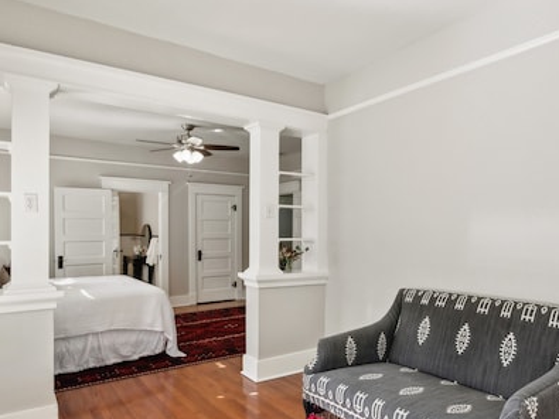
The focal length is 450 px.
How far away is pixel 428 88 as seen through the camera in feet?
10.6

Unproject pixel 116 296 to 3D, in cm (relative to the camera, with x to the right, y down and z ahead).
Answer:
(-154, 84, 452)

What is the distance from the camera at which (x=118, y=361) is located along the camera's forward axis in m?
4.44

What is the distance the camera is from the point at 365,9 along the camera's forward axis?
115 inches

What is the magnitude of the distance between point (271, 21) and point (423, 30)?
3.58 feet

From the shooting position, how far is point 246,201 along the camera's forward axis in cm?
837

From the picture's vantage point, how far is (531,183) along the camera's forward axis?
2.50 m

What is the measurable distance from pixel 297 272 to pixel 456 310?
1825 millimetres

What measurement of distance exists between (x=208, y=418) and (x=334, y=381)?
41.9 inches

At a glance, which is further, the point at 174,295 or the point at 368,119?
the point at 174,295

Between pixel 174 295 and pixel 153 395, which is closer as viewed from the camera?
pixel 153 395

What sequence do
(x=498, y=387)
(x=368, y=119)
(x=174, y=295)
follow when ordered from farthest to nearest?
(x=174, y=295) → (x=368, y=119) → (x=498, y=387)

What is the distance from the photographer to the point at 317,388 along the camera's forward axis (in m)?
2.62

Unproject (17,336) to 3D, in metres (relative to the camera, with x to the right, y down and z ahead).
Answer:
(-1.57, 0.77, 2.93)

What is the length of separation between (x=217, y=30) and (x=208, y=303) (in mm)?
5458

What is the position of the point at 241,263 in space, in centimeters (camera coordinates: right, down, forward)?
(-66, 100, 829)

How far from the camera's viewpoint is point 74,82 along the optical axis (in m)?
3.17

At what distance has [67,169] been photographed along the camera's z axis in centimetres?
699

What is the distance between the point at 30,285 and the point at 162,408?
1.23 m

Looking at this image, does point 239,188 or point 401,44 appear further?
point 239,188

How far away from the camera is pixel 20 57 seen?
3025 millimetres

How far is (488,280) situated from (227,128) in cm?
403

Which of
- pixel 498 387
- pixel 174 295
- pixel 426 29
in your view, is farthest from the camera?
pixel 174 295
